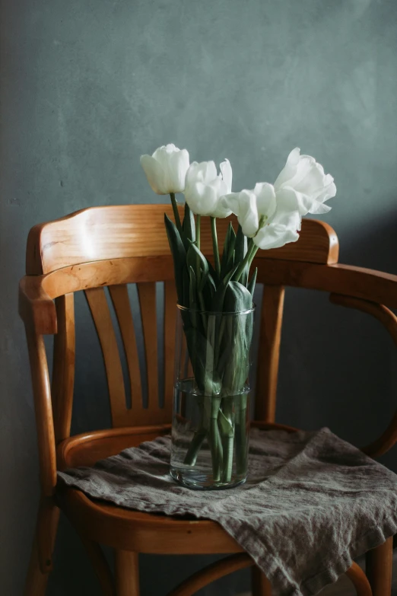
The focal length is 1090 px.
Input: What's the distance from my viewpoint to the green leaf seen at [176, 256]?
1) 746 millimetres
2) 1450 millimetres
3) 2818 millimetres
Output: 2) 1450 millimetres
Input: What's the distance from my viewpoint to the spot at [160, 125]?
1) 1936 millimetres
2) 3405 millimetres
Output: 1) 1936 millimetres
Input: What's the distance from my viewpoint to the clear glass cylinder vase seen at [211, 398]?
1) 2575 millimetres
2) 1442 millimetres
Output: 2) 1442 millimetres
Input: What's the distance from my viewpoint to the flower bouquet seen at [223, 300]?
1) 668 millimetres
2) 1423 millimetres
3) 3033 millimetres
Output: 2) 1423 millimetres
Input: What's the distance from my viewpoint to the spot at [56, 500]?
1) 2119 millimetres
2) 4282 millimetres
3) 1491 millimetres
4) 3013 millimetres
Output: 3) 1491 millimetres
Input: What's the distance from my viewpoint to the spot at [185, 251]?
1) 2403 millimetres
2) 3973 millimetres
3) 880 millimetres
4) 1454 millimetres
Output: 4) 1454 millimetres
